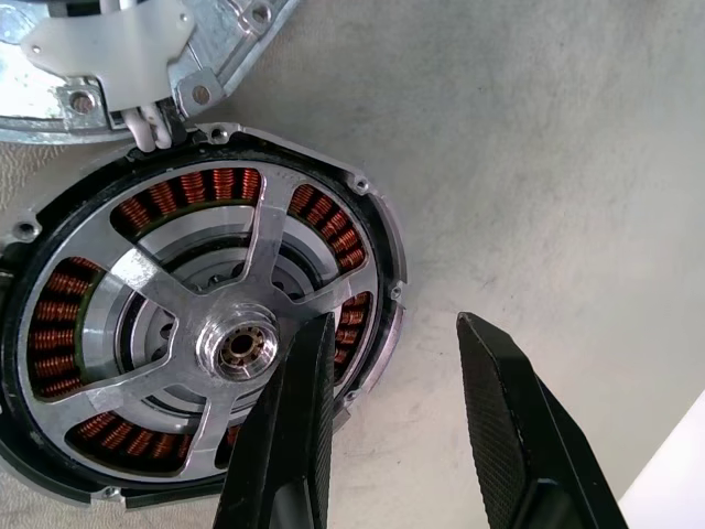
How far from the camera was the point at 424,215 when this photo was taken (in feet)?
0.519

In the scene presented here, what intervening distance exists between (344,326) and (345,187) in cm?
4.1

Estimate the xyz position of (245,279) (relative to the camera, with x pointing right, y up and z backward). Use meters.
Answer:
(-0.023, -0.004, -0.097)

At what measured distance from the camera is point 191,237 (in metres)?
0.093

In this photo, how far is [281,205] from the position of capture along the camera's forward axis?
0.318 feet

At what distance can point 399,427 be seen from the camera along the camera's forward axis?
0.650ft

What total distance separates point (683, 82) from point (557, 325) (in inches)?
5.70

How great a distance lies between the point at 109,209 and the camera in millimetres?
80

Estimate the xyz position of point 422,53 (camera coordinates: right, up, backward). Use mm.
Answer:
(23, 64, -132)

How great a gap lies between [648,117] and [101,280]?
255mm

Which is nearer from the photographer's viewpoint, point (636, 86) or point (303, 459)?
point (303, 459)

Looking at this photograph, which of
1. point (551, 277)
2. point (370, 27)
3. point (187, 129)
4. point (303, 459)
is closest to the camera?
point (303, 459)

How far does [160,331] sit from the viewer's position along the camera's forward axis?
3.80 inches

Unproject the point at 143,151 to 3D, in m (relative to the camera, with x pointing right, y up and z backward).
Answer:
(-0.038, 0.021, -0.081)

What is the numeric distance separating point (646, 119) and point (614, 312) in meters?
0.127

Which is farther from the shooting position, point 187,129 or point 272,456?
point 187,129

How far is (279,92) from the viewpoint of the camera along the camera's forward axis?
111mm

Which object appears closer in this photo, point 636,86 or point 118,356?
point 118,356

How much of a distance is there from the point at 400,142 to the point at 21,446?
0.123 m

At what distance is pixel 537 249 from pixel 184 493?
0.580 feet

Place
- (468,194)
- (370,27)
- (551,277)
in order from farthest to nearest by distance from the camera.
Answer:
(551,277), (468,194), (370,27)

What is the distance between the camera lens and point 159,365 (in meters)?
0.094

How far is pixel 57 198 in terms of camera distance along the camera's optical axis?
0.079 meters
